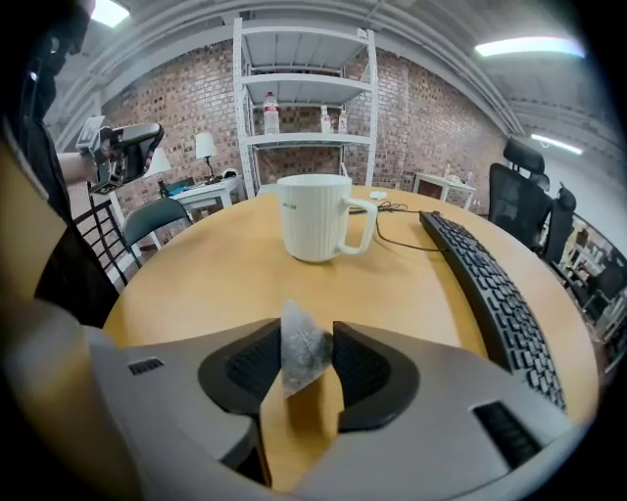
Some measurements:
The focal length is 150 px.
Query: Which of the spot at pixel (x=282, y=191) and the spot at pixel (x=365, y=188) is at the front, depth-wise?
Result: the spot at pixel (x=282, y=191)
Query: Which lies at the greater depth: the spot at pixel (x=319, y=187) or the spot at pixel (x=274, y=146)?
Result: the spot at pixel (x=274, y=146)
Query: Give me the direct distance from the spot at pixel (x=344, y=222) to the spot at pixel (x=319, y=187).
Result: 5.3 centimeters
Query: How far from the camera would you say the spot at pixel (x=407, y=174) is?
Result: 169.5 centimeters
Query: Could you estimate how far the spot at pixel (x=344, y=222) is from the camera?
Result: 16.7 centimeters
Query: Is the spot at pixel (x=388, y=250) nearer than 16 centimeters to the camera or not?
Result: no
